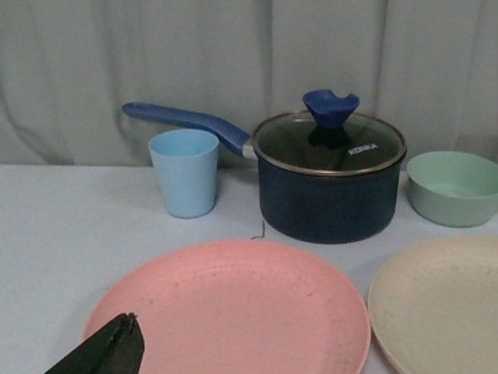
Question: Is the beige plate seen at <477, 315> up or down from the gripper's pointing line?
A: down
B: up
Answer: A

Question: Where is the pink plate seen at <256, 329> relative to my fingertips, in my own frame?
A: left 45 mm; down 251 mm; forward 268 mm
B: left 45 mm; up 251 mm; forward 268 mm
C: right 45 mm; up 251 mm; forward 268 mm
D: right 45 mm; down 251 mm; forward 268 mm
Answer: A

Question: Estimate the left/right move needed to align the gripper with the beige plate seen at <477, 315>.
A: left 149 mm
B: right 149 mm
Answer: B

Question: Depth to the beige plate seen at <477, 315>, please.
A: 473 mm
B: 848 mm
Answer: A

